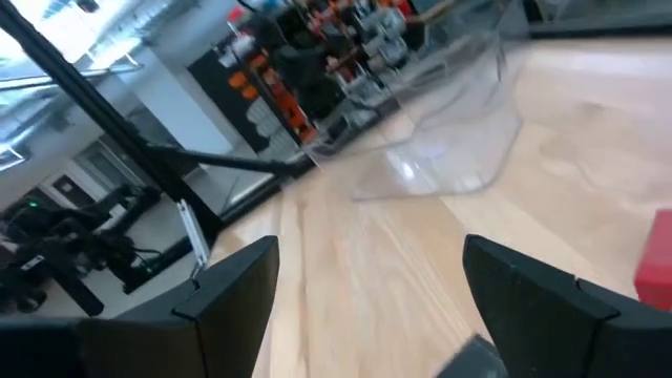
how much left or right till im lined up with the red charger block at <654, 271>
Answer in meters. The side offset from the fingertips to the red charger block at <654, 271> works out to 0.157 m right.
